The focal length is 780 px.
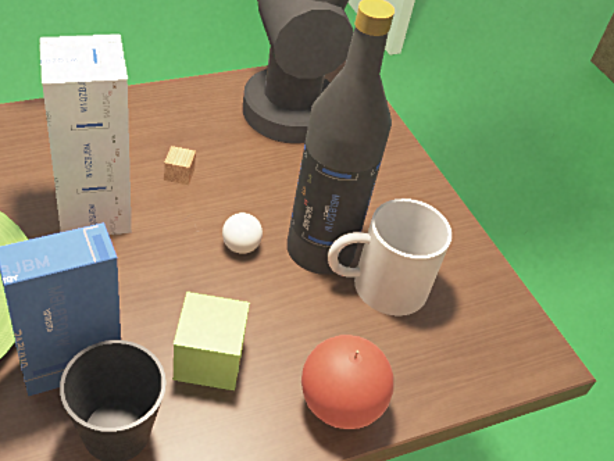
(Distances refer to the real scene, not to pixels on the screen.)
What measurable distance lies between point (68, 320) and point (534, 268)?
1.407 m

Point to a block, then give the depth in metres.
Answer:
[210,340], 0.691 metres

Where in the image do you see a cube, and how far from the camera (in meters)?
(179, 165), 0.879 meters

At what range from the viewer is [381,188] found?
943 mm

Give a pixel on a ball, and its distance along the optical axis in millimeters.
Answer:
(242, 233), 811 millimeters

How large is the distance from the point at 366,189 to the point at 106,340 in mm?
282

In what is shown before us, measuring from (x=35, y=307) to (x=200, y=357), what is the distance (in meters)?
0.156

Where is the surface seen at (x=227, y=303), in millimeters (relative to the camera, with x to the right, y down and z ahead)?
(-74, 67, 721)

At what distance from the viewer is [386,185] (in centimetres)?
94.7

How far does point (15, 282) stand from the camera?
0.578 m

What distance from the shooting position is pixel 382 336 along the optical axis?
795 mm

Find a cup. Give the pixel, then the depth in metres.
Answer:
[113,397], 0.692 metres

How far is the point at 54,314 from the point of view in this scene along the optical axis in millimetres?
625

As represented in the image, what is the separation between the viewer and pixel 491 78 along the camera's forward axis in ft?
7.712

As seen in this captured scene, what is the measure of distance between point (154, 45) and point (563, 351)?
1.719 meters

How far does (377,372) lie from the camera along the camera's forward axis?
679 millimetres

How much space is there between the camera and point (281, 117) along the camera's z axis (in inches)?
37.48

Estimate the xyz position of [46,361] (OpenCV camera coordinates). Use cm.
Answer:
(-22.4, 11.3, 66.6)
